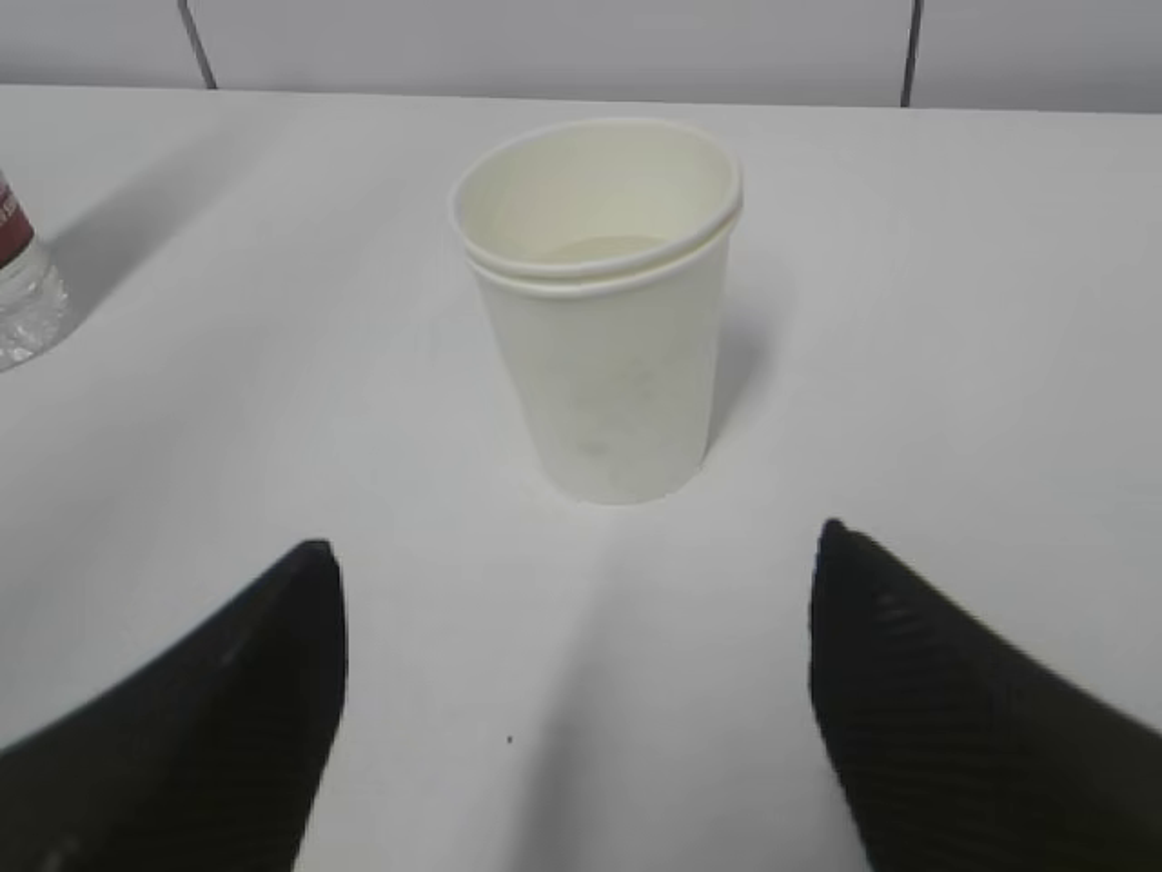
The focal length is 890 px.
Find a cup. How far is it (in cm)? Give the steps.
Position in the image: (594, 226)
Edges: (597, 120), (597, 500)
Span in pixels = 500 - 120 = 380 px
True span: about 10.4 cm
Depth = focal length * true span / span in pixels = 890 * 10.4 / 380 = 24.4 cm
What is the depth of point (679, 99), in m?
0.470
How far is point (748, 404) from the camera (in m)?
0.279
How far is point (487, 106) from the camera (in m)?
0.481
